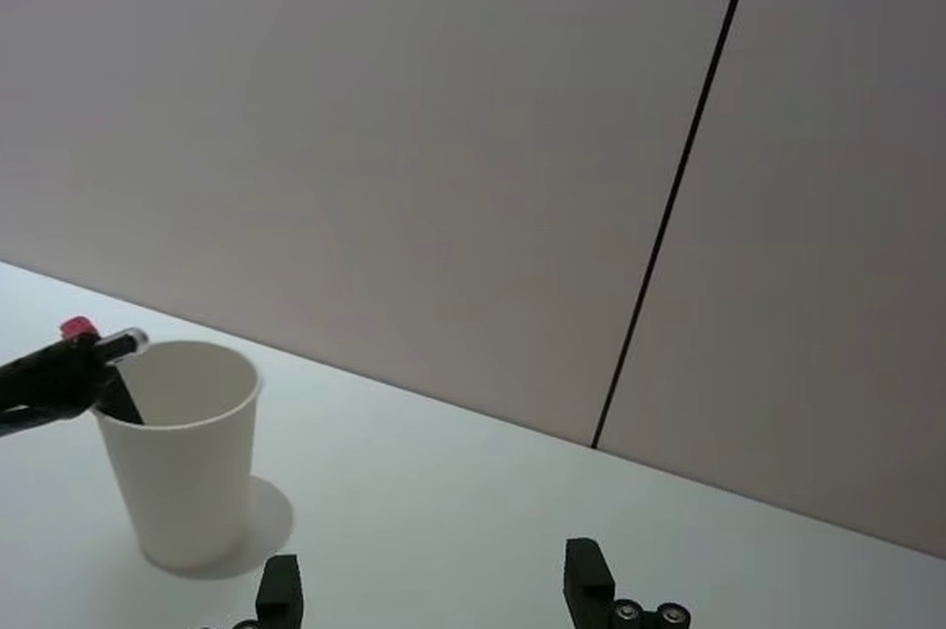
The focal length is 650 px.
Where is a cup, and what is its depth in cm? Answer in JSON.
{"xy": [182, 466], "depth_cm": 32.1}
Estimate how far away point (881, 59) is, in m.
0.334
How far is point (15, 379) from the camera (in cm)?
13.3
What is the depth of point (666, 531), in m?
0.453
